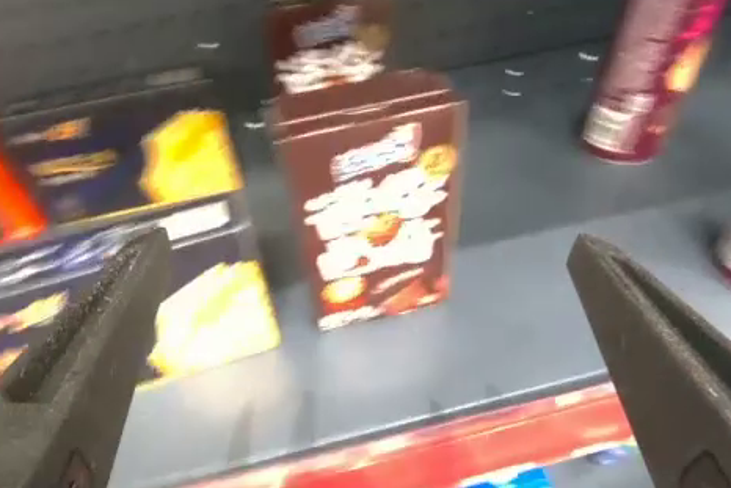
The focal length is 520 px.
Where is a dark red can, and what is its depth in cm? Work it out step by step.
Position in the image: (672, 14)
Edge pixels: (612, 55), (692, 83)
Span in pixels = sqrt((692 - 612)^2 + (83 - 55)^2) = 85 px
Actual span: about 6.2 cm
Depth = focal length * actual span / span in pixels = 520 * 6.2 / 85 = 37.9 cm
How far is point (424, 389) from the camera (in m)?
0.32
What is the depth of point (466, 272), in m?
0.38
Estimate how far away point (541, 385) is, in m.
0.31
